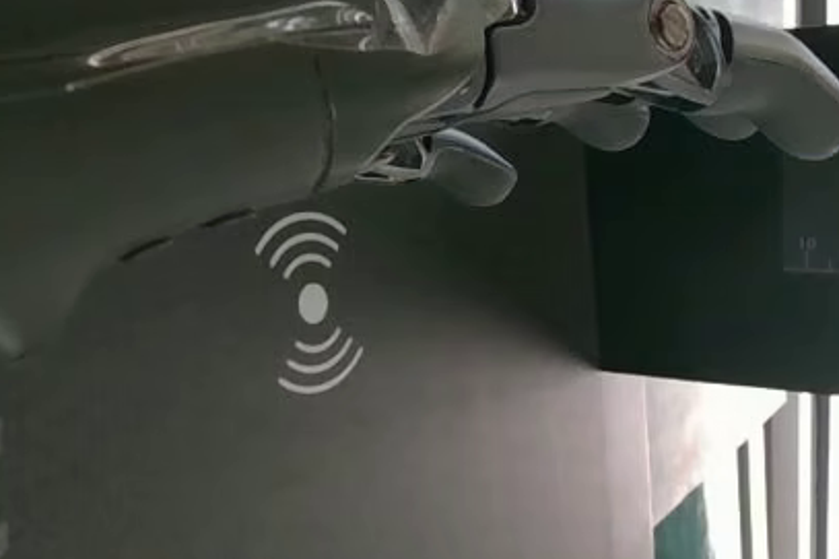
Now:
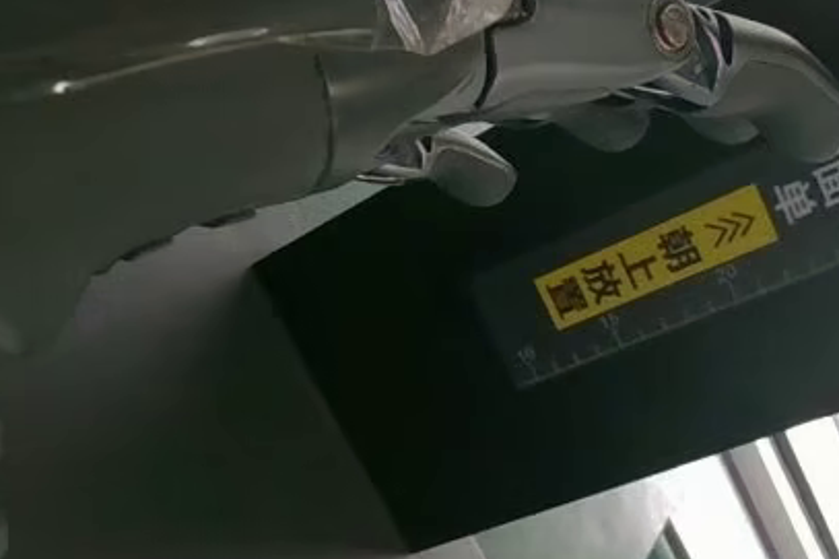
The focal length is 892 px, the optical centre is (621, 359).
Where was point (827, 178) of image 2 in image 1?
out of view
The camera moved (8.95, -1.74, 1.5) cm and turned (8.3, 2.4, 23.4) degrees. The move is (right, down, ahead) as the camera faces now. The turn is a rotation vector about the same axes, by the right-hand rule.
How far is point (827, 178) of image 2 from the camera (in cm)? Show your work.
Match in image 1: out of view, so can't triangulate
Depth by eye ≈ 31.4 cm
